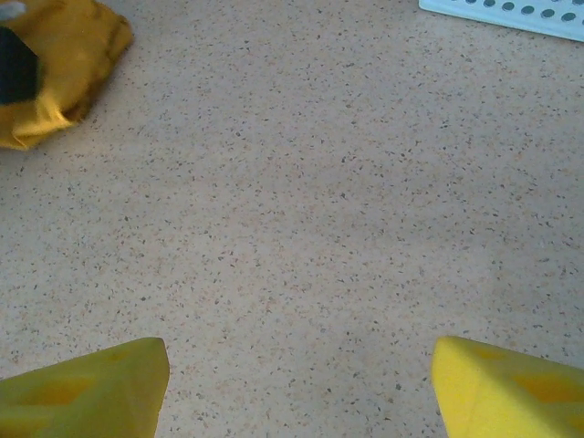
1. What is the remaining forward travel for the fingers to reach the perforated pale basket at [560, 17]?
25.5 cm.
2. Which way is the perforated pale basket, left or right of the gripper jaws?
Right.
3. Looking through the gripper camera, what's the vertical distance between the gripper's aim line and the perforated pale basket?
9.3 cm up.
